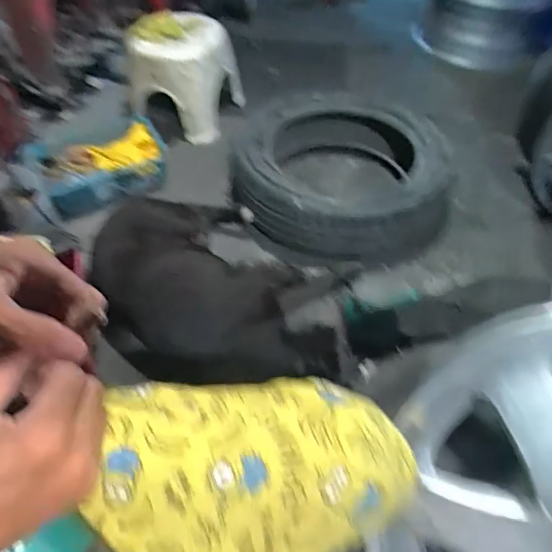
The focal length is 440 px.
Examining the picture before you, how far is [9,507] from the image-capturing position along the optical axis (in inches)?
8.94

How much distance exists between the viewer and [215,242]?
109.7 cm

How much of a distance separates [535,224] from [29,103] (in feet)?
4.99

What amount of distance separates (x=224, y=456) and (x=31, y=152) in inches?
44.59

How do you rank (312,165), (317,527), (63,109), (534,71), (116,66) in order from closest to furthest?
1. (317,527)
2. (534,71)
3. (312,165)
4. (63,109)
5. (116,66)

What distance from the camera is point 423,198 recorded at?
901mm

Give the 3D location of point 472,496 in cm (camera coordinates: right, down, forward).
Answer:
(17.1, 19.1, 37.0)

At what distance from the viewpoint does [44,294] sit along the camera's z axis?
0.998ft

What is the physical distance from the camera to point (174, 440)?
0.33 metres

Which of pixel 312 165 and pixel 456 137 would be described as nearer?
pixel 456 137

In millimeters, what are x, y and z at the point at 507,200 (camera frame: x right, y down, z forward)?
(616, -200, 1170)

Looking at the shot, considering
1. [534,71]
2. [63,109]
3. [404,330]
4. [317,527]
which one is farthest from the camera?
[63,109]

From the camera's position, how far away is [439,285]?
962 mm

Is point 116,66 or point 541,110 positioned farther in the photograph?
point 116,66

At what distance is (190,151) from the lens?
1.29 metres

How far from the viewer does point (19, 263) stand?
29.6 cm

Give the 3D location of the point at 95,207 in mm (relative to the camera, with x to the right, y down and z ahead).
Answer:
(-421, -159, 1063)

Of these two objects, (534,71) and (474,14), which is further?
(474,14)

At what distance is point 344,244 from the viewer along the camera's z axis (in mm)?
978

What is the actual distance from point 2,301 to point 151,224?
0.69 meters

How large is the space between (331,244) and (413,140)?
39.4cm

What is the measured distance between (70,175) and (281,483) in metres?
1.02

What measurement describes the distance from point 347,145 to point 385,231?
1.505ft
